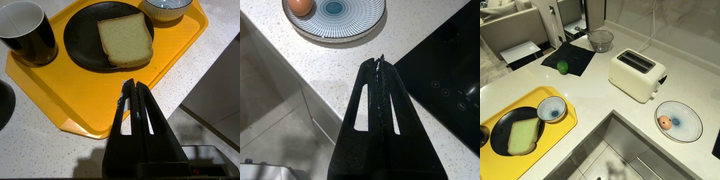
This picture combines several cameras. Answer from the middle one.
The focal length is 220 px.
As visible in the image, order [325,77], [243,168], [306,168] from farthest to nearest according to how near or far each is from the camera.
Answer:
[306,168] → [243,168] → [325,77]

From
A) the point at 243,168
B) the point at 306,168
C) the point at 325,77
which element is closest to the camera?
the point at 325,77

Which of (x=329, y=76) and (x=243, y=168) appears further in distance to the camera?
(x=243, y=168)

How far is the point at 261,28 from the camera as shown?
0.377 metres

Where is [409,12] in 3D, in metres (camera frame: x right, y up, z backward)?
(0.095, 0.149, -0.416)

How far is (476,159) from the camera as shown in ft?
0.972

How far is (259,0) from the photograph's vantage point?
15.82 inches

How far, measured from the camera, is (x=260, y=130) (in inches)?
44.42

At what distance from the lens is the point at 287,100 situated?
120.5 cm

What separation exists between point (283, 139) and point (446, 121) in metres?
0.972

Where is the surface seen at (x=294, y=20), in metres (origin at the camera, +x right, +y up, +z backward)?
(-0.111, 0.119, -0.366)

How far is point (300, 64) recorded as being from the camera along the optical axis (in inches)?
13.84

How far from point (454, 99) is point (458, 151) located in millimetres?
76

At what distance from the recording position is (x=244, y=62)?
4.262ft

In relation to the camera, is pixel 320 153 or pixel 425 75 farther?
pixel 320 153

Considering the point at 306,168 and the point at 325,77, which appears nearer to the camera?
the point at 325,77

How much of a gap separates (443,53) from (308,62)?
0.739 feet

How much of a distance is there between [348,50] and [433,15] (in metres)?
0.184

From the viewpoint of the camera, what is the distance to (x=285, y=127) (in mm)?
1144

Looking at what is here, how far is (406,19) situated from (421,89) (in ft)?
0.484

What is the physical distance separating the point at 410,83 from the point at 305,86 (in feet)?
0.547

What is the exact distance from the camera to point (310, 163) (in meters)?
1.079

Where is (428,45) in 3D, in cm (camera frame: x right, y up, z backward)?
(11.9, 7.7, -37.7)
